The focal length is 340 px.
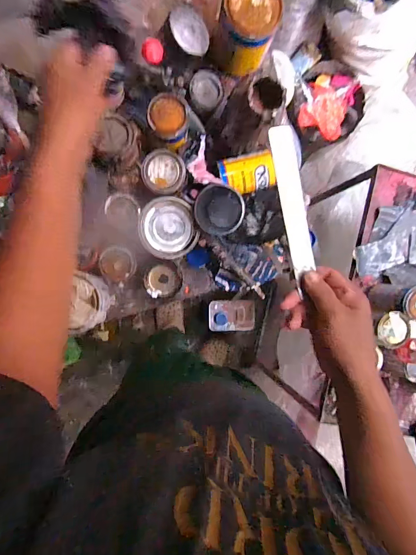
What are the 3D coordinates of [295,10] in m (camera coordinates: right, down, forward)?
(0.272, -0.827, 1.109)

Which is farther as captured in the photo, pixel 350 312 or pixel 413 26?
pixel 413 26

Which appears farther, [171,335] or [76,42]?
[171,335]

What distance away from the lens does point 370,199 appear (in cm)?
80.4

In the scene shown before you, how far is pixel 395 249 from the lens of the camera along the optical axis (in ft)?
2.599

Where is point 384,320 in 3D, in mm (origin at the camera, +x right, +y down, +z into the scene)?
(351, 86, 687)

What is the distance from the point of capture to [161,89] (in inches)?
24.62

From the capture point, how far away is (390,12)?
3.519 ft

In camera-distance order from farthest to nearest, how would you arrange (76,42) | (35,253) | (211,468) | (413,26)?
(413,26) > (76,42) > (35,253) > (211,468)

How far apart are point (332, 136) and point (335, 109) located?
8.7 centimetres

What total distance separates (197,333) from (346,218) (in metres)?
0.722

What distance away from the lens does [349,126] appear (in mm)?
1366

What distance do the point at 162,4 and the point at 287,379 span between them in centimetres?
102.5

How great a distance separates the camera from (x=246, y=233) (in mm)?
710

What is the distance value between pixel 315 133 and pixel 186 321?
909 mm

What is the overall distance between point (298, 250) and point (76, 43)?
0.331 m

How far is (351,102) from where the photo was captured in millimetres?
1361

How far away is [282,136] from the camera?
39.5cm

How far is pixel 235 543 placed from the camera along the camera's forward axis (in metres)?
0.249

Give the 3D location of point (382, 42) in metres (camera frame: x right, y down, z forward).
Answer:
(0.601, -0.808, 1.231)

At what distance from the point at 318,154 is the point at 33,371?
54.94 inches

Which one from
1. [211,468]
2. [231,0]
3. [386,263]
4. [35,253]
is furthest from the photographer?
[386,263]

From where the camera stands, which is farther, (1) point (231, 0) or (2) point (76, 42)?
(1) point (231, 0)
